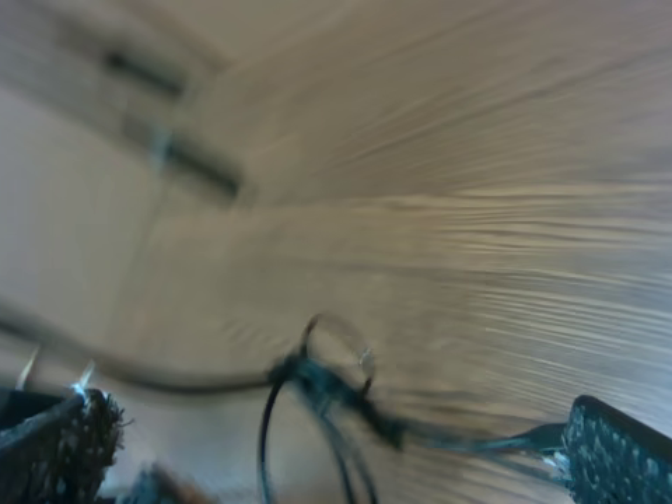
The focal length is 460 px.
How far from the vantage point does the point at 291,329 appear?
1.617 feet

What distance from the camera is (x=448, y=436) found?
31.9 cm

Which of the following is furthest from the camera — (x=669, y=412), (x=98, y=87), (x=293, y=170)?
(x=98, y=87)

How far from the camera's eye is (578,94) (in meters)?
0.35

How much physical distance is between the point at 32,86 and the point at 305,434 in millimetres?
841

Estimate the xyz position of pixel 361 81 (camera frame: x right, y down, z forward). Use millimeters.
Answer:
(34, -220, 586)

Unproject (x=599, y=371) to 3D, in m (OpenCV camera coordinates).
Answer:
(0.157, 0.071, 0.265)

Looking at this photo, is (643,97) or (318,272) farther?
(318,272)

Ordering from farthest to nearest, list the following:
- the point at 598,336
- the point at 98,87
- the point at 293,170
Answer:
the point at 98,87
the point at 293,170
the point at 598,336

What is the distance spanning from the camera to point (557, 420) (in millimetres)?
272

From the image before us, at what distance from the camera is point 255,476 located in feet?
1.46

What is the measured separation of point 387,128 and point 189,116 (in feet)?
2.21

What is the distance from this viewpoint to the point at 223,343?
0.58 metres

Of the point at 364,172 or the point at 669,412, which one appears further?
the point at 364,172

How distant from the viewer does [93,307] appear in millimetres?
913

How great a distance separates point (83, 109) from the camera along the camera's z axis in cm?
90.6

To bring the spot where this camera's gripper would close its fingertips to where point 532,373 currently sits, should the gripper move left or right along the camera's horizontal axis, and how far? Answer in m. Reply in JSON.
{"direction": "right", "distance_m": 0.126}

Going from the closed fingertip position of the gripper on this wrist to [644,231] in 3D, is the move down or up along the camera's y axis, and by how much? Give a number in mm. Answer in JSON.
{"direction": "up", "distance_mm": 47}

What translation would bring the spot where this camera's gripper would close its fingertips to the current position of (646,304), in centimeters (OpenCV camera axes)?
(18.0, -0.3, 16.6)

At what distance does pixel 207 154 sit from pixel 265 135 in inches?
8.10

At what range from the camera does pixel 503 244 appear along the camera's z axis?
34.5 centimetres

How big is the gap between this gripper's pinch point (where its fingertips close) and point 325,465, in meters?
0.33

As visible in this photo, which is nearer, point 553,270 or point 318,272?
point 553,270

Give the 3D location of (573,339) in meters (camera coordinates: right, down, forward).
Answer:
(0.150, 0.055, 0.283)

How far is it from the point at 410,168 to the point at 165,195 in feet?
2.25

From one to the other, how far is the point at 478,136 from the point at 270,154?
37.0 centimetres

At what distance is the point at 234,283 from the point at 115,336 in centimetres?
40.0
